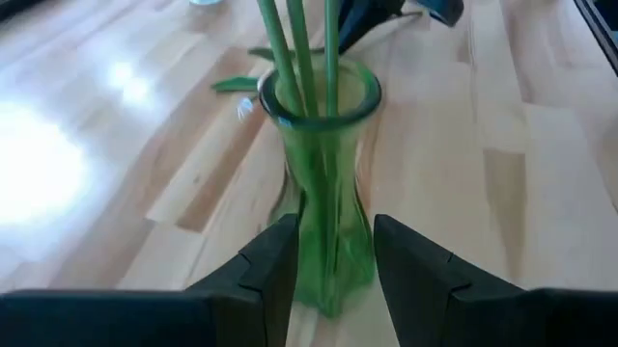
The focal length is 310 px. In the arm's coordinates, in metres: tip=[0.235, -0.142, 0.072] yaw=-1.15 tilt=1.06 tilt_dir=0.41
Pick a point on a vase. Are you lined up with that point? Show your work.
Vase: at (324, 283)
Going straight down, the gripper lands at: (329, 307)
Gap right in the image ≈ -0.002 m
Gap up in the image ≈ 0.010 m
Image right, in the arm's axes = (cos(yaw), sin(yaw)) = (cos(-1.15), sin(-1.15)) = (0.408, -0.913)
Image up, in the arm's axes = (-sin(yaw), cos(yaw)) = (0.913, 0.408)
Move = gap right × image right + gap up × image up = -0.002 × (0.408, -0.913) + 0.010 × (0.913, 0.408) = (0.008, 0.006) m
Target = tip + move = (0.235, -0.142) + (0.008, 0.006) = (0.243, -0.136) m
Distance to move = √(0.008² + 0.006²) = 0.010 m
Lined up (within 0.02 m)? 0.010 < 0.02, so yes
